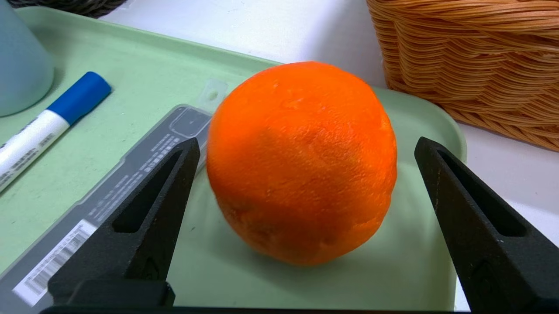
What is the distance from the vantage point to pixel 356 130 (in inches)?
3.47

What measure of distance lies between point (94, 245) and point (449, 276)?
13.5cm

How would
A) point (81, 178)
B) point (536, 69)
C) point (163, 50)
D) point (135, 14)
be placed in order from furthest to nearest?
point (135, 14)
point (163, 50)
point (81, 178)
point (536, 69)

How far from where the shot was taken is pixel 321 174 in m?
0.086

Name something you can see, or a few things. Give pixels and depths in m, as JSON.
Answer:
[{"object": "grey case", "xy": [108, 193], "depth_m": 0.141}, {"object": "blue marker", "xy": [41, 129], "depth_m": 0.168}]

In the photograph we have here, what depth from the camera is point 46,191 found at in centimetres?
15.9

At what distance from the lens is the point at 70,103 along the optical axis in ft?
0.593

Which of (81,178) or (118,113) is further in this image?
(118,113)

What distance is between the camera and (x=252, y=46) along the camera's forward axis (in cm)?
24.9

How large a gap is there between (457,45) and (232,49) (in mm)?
178

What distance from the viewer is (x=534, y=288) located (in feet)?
0.206

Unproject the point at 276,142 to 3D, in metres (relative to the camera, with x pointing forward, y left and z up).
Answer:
(0.088, 0.002, 0.006)

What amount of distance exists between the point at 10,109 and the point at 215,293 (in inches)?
7.48

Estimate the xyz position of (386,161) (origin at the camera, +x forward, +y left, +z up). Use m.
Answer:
(0.092, -0.034, 0.000)

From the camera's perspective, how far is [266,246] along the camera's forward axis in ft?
0.332

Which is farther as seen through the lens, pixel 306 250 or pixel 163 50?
pixel 163 50

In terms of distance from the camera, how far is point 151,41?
23.7 centimetres

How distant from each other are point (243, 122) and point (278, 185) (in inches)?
0.93
